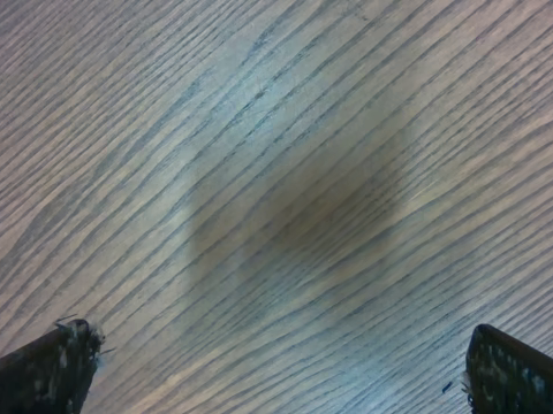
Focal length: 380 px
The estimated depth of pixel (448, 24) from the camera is 17.9 cm.
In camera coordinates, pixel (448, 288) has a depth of 19.9 cm.
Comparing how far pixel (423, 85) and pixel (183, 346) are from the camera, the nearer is pixel (423, 85).
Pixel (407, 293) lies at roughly 20.1 cm from the camera.
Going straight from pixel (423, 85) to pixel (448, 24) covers 3.1 cm.
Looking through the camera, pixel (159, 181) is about 20.0 cm away.
